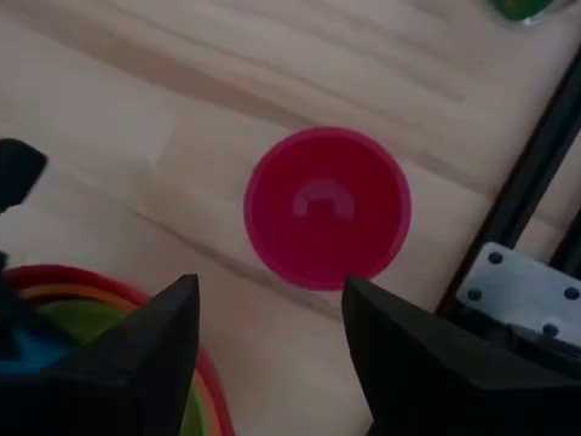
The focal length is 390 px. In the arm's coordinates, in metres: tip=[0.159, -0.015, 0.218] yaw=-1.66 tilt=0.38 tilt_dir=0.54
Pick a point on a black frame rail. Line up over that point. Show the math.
Black frame rail: at (542, 159)
Spot straight below the gripper: (308, 230)
Offset right in the image ≈ 0.166 m
Offset up in the image ≈ 0.054 m
Image right, in the arm's axes = (cos(yaw), sin(yaw)) = (cos(-1.66), sin(-1.66)) = (-0.089, -0.996)
Image up, in the arm's axes = (-sin(yaw), cos(yaw)) = (0.996, -0.089)
Move = offset right × image right + offset up × image up = 0.166 × (-0.089, -0.996) + 0.054 × (0.996, -0.089) = (0.039, -0.170) m
Target = tip + move = (0.159, -0.015) + (0.039, -0.170) = (0.198, -0.185) m
Distance to move = √(0.039² + (-0.170)²) = 0.174 m
Already lined up (within 0.02 m)? 0.174 ≥ 0.02, so no
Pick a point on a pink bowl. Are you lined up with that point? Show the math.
Pink bowl: at (327, 206)
Spot straight below the gripper: (308, 230)
Offset right in the image ≈ 0.014 m
Offset up in the image ≈ 0.019 m
Image right, in the arm's axes = (cos(yaw), sin(yaw)) = (cos(-1.66), sin(-1.66)) = (-0.089, -0.996)
Image up, in the arm's axes = (-sin(yaw), cos(yaw)) = (0.996, -0.089)
Move = offset right × image right + offset up × image up = 0.014 × (-0.089, -0.996) + 0.019 × (0.996, -0.089) = (0.018, -0.016) m
Target = tip + move = (0.159, -0.015) + (0.018, -0.016) = (0.177, -0.031) m
Distance to move = √(0.018² + (-0.016)²) = 0.024 m
Lined up (within 0.02 m)? 0.024 ≥ 0.02, so no
